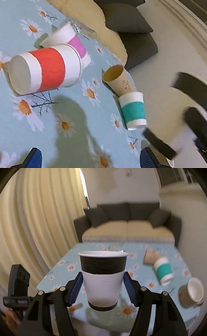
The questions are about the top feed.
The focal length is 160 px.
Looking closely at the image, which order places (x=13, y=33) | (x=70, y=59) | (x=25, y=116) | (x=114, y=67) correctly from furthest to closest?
1. (x=114, y=67)
2. (x=13, y=33)
3. (x=70, y=59)
4. (x=25, y=116)

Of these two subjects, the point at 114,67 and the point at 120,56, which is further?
the point at 120,56

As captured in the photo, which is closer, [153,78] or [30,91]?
[30,91]

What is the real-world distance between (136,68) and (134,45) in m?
0.163

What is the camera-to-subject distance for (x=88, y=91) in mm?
368

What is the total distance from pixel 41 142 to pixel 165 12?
1416mm

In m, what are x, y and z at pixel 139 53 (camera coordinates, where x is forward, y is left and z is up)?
(1.107, -0.248, 0.219)

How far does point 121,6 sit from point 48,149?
3.976 ft

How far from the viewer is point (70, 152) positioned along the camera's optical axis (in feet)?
0.739

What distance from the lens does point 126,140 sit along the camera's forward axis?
1.300 ft

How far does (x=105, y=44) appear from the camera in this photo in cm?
95.2

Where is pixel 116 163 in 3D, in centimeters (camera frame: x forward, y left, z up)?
(30.6, -2.9, -16.4)

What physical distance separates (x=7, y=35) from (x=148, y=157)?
276mm

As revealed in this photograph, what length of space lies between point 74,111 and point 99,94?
0.415 feet

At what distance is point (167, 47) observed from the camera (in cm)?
108.4

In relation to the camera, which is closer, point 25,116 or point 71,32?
point 25,116

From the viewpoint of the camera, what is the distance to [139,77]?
1119 mm

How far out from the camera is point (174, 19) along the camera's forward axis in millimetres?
1150

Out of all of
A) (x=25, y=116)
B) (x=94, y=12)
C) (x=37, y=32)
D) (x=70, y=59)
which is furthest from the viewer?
(x=94, y=12)

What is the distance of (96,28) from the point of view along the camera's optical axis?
0.899 m

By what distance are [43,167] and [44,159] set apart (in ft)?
0.037

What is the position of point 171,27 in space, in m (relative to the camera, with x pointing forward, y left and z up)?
(1.138, -0.527, 0.457)

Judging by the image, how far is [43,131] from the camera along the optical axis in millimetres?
205
